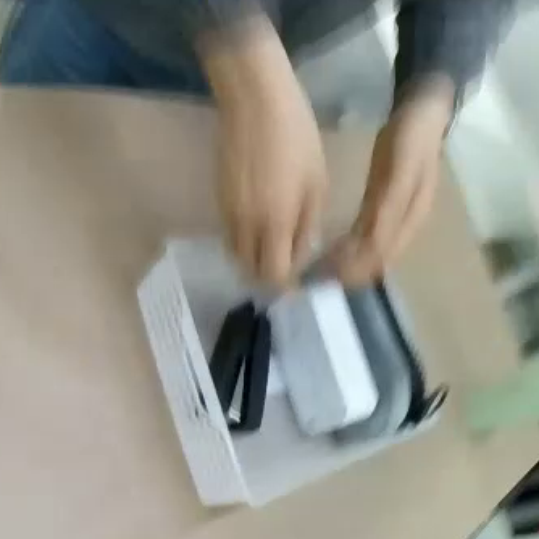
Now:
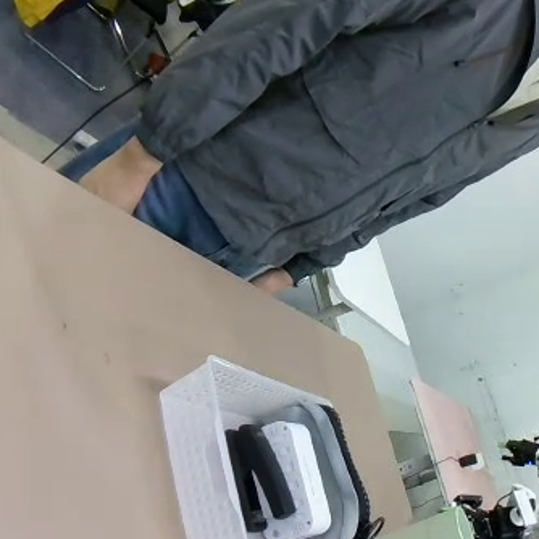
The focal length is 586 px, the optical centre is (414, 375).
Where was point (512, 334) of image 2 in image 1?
out of view
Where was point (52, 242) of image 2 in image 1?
out of view
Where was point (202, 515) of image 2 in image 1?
[195, 433]
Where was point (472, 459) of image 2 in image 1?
out of view
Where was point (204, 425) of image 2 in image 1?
[179, 327]
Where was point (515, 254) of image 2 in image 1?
out of view
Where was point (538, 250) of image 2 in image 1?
out of view
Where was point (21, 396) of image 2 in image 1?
out of view
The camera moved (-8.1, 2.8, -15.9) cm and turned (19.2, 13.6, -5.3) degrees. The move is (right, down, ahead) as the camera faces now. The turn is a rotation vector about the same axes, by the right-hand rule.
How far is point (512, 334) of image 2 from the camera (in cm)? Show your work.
In image 1: out of view, so can't triangulate
Depth by eye ≈ 414.3 cm
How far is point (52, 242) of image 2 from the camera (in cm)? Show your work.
In image 1: out of view, so can't triangulate
Depth by eye ≈ 45.7 cm
